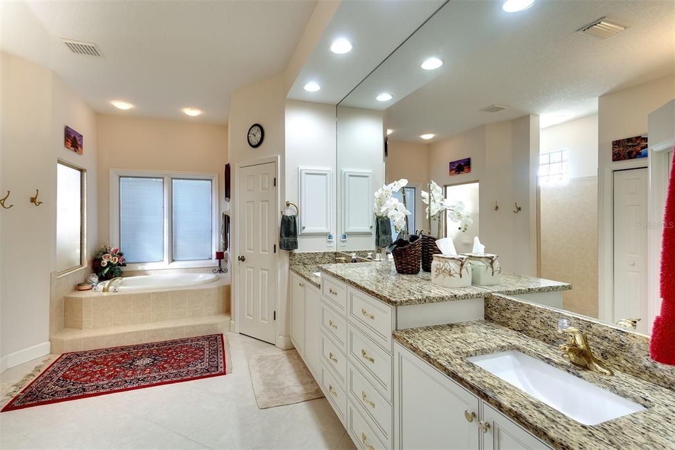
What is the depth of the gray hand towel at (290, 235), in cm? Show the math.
Edges: (289, 215), (288, 251)
Physical span: about 35.1 cm
Span in the image = sqrt((289 - 288)^2 + (251 - 215)^2) = 36 px
Focal length: about 310 px
Distance from the camera = focal length * physical span / span in the image = 310 * 35.1 / 36 = 302.2 cm
